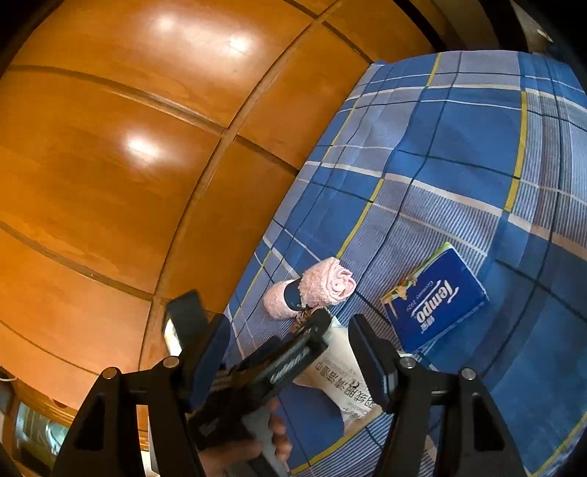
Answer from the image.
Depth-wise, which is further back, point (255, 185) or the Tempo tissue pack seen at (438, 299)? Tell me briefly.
Farther: point (255, 185)
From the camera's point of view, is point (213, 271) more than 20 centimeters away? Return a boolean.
true
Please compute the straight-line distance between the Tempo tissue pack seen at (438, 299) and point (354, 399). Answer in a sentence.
It's about 10.0 centimeters.
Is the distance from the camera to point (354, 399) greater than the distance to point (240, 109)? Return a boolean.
false
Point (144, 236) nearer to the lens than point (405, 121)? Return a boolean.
false
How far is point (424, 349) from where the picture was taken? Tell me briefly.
Depth: 14.3 centimeters.
